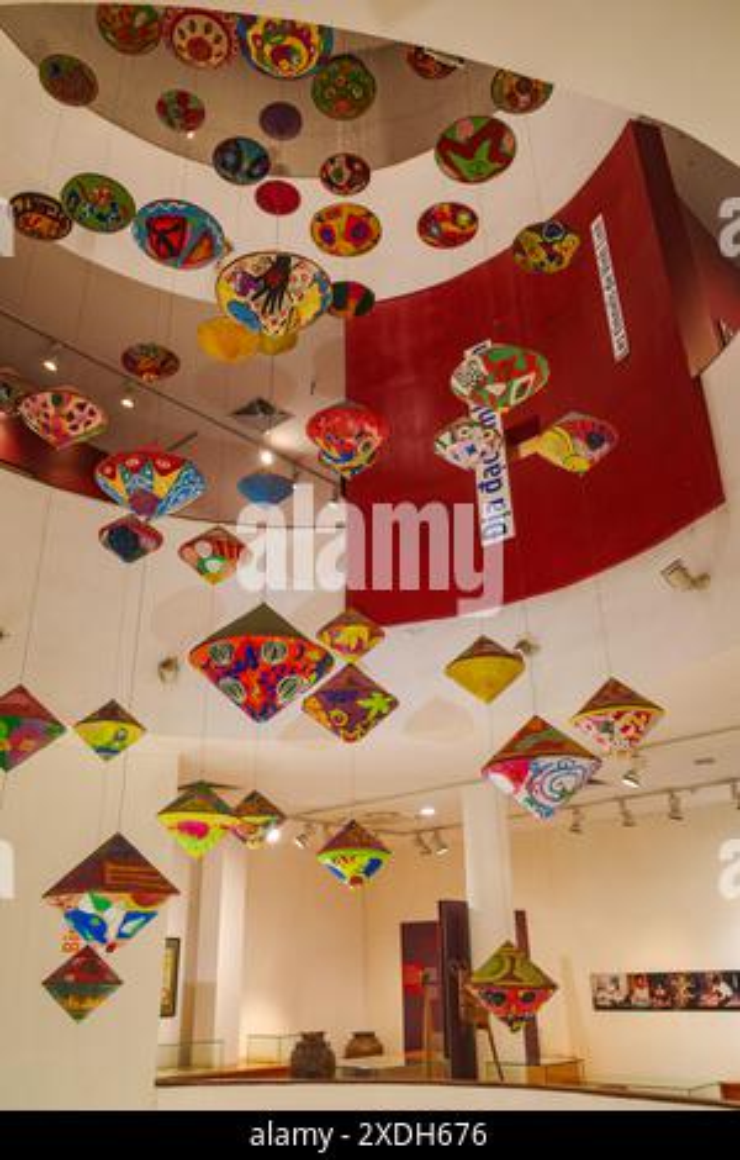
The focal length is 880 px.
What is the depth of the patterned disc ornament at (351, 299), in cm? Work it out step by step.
Opposite edges: (330, 301), (375, 301)
True size ~ 34.9 cm
Apparent size = 375 - 330 = 45 px
Depth = focal length * true size / apparent size = 880 * 34.9 / 45 = 682.5 cm
